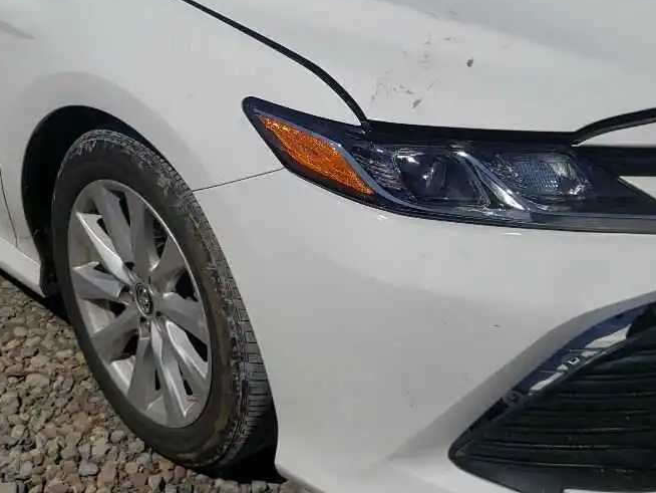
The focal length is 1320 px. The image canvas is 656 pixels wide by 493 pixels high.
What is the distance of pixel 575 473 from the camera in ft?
7.48

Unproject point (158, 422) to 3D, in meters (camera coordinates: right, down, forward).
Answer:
(-0.36, 0.37, 2.82)

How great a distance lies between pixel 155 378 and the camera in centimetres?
281

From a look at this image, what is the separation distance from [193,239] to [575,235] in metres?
0.73

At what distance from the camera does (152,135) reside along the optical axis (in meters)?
2.46

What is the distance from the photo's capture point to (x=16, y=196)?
2.99 meters

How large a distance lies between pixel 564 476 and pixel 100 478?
1.10 m

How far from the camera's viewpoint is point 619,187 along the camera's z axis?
2.16m

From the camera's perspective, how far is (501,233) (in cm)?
213

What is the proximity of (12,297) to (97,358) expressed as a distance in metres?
0.75

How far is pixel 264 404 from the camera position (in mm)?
2537

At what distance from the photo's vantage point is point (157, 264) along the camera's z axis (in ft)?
8.70

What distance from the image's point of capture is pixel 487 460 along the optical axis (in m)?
2.27

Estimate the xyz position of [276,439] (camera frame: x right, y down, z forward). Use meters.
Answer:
(-0.10, 0.38, 2.64)

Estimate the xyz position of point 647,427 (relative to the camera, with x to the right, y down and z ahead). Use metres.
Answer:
(0.53, 0.29, 2.24)
